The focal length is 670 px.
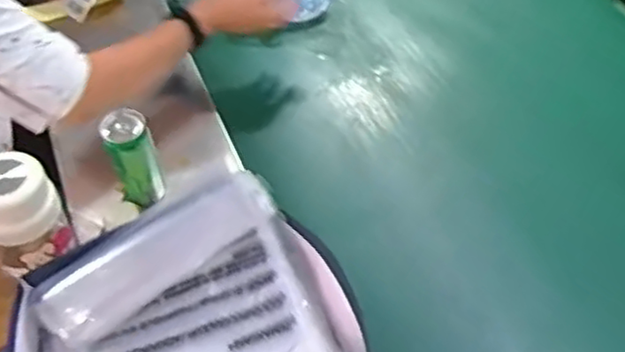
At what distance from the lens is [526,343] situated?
816 millimetres

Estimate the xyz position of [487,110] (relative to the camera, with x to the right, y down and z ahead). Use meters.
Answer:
(0.284, -0.105, 1.068)

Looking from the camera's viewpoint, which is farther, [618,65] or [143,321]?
[618,65]

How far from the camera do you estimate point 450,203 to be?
0.92 metres

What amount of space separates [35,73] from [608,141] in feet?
2.77

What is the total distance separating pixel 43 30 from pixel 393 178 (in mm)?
501

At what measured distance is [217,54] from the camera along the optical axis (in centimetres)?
108.2

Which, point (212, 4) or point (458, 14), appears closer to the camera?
point (212, 4)

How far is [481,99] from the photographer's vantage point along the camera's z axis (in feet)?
3.55

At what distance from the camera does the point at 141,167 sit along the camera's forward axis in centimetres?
86.2

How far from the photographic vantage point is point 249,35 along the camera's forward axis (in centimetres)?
110.8

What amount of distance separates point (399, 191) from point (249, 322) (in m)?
0.30

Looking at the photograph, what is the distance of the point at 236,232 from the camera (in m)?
0.75

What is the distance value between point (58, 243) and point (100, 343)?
7.36 inches

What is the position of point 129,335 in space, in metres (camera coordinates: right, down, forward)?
(-0.195, 0.170, 0.734)

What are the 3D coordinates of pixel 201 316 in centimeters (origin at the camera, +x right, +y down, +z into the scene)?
(-12.1, 15.2, 74.5)

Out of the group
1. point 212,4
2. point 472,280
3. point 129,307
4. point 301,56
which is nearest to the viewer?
point 129,307

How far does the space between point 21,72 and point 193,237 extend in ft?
1.05

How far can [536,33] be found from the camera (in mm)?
1117

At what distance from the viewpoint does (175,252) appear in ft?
2.44

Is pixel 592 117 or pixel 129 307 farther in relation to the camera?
pixel 592 117

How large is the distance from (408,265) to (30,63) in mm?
549

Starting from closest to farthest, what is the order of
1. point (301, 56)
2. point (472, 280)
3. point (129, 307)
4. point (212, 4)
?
point (129, 307) → point (472, 280) → point (212, 4) → point (301, 56)
